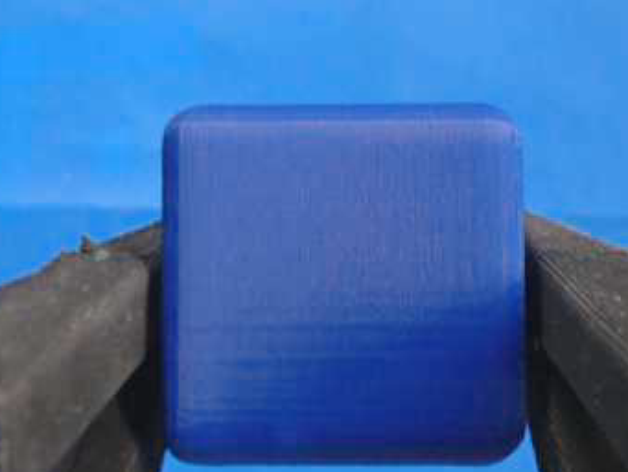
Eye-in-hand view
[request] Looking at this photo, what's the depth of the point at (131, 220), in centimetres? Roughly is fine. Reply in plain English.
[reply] 37cm from the camera.
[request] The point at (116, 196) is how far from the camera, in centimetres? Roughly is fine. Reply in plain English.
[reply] It's about 38cm away.
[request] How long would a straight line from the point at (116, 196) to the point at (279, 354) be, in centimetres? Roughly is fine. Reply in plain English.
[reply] Close to 25cm.
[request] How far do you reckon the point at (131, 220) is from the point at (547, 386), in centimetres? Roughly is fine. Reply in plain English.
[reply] 25cm
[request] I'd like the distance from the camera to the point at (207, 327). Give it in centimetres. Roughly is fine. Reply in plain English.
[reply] The depth is 14cm.
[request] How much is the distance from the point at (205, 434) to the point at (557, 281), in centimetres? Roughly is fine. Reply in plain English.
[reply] 4cm
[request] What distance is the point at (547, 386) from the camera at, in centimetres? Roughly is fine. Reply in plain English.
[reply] Approximately 15cm.
